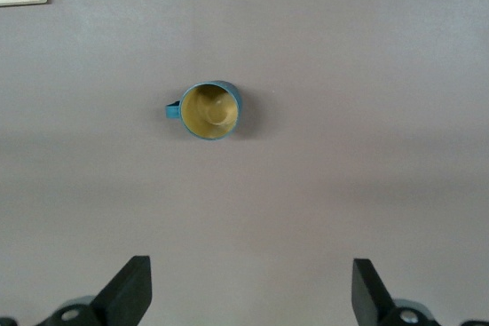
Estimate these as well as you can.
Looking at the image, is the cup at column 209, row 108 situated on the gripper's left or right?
left
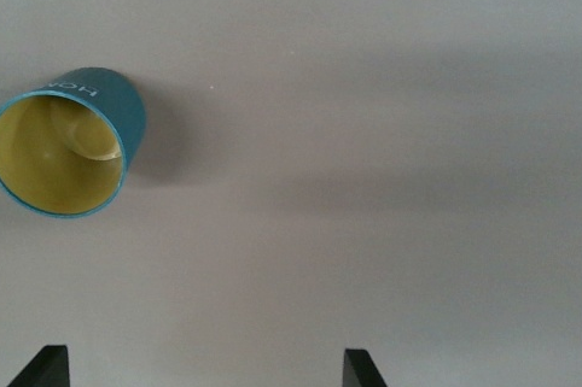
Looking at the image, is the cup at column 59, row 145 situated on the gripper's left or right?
left
